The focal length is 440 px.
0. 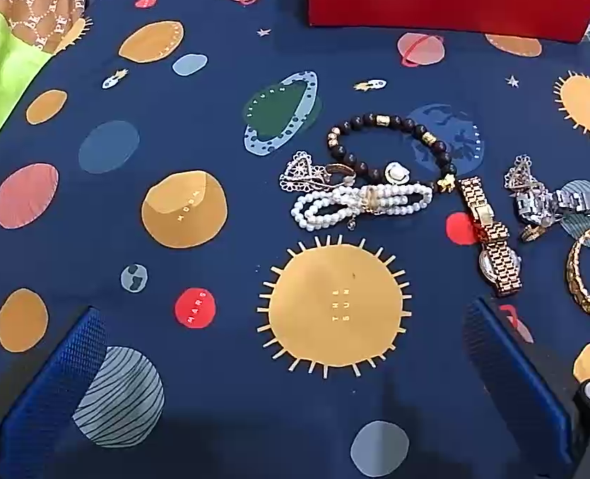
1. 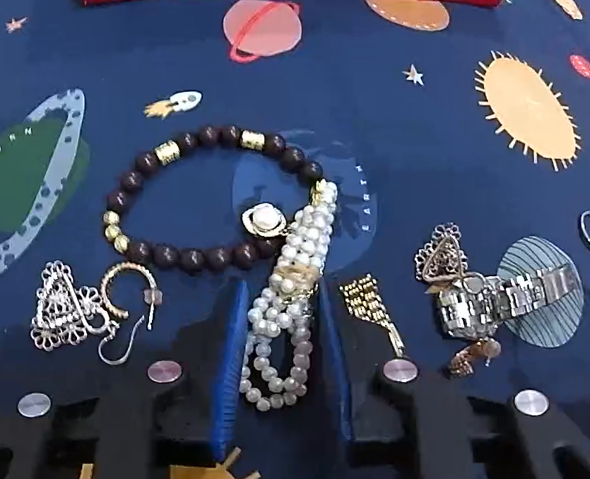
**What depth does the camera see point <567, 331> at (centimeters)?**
Along the camera's viewing axis, point <567, 331> is 15.1 centimeters out.

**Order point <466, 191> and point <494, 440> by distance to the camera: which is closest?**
Of point <466, 191> and point <494, 440>, the lower depth value goes to point <494, 440>.

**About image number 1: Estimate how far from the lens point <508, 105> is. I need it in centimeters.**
The distance between the lens and point <508, 105> is 18.9 centimeters.

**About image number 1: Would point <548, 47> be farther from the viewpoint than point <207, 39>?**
Yes.

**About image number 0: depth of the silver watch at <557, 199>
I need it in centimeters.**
Along the camera's viewing axis, the silver watch at <557, 199> is 20.5 centimeters out.

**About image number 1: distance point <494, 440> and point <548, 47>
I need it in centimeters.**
The estimated distance from point <548, 47> to point <494, 440> is 25.3 centimeters.

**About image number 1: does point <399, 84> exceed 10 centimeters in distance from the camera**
Yes.

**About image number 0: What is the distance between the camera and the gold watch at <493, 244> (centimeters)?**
The gold watch at <493, 244> has a depth from the camera of 20.5 centimeters.

